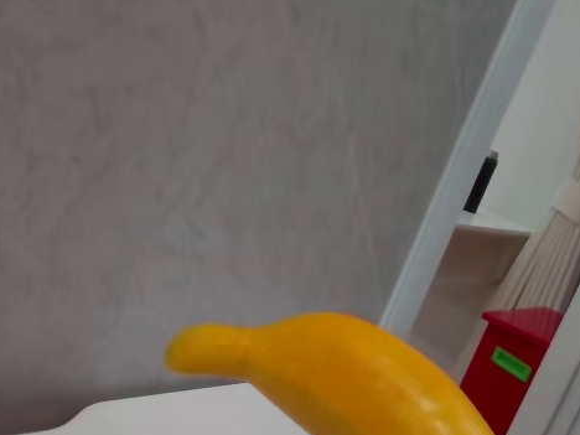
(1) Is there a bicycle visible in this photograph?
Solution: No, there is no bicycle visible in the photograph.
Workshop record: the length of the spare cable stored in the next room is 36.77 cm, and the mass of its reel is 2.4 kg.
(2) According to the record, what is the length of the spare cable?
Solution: The recorded length of the spare cable is 36.77 cm.
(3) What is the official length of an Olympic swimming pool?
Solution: 50 metres.
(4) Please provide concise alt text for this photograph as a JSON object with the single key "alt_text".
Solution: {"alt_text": "A close, tilted view of a yellow, banana-shaped object in front of a plain grey surface, with shelving to the right."}
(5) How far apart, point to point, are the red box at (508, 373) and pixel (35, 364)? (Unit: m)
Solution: 1.161
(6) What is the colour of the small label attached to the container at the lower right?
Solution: Bright green.
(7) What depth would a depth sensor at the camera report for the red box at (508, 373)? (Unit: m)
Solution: 1.500
